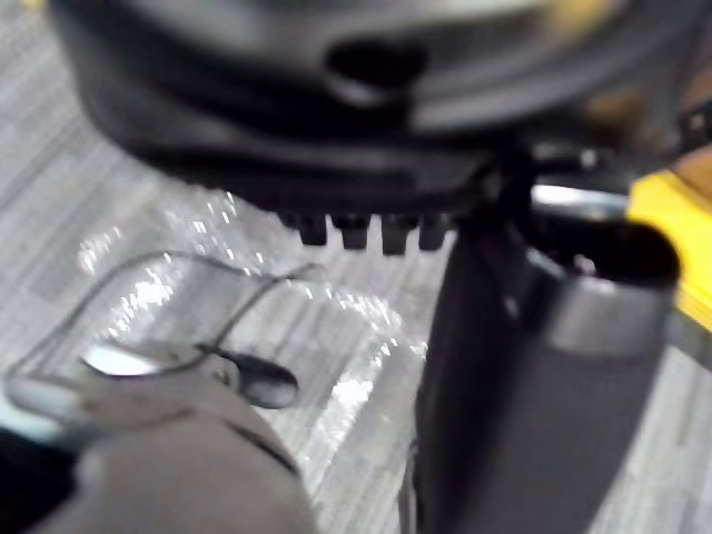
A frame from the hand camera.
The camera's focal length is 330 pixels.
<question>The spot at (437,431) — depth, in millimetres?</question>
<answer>The spot at (437,431) sits about 65 millimetres away.</answer>
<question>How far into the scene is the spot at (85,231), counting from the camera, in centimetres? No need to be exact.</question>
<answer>I'd estimate 58 centimetres.</answer>
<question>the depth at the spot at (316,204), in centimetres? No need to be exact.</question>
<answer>I'd say 6 centimetres.</answer>
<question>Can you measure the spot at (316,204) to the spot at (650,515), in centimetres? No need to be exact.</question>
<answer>~106 centimetres</answer>
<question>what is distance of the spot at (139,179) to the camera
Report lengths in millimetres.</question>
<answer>602 millimetres, roughly.</answer>
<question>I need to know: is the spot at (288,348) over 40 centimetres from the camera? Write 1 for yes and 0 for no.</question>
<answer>1</answer>
